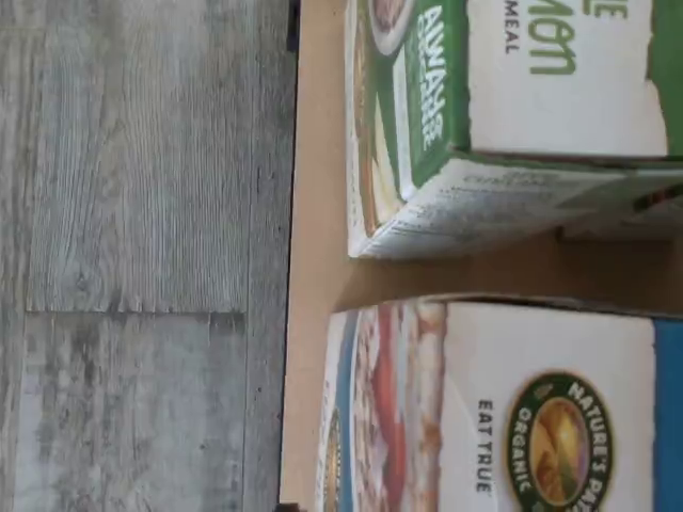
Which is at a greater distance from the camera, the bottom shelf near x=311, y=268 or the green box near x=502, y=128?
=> the bottom shelf
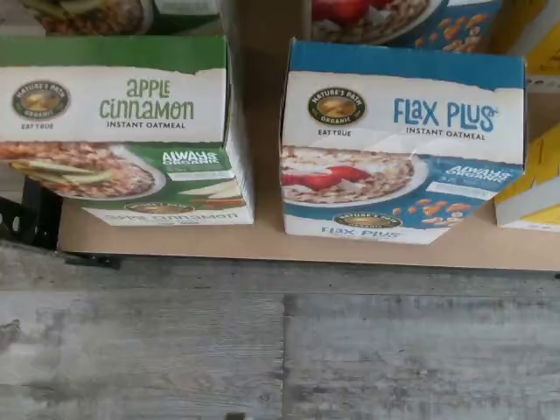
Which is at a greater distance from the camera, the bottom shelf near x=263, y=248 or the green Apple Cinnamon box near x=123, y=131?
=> the bottom shelf
